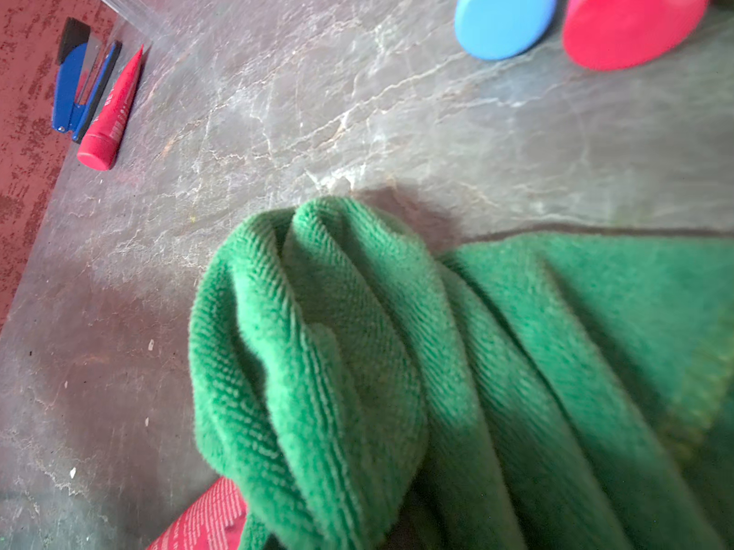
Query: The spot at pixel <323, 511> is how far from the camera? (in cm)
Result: 5.3 centimetres
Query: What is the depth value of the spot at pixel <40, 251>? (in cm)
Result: 41.7 centimetres
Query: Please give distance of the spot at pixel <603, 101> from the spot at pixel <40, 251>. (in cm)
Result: 63.6 centimetres
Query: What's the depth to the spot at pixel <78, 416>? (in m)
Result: 0.227 metres
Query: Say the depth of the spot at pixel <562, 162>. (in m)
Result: 0.096 metres
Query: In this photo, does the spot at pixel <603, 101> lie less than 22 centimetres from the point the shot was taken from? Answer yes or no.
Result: yes
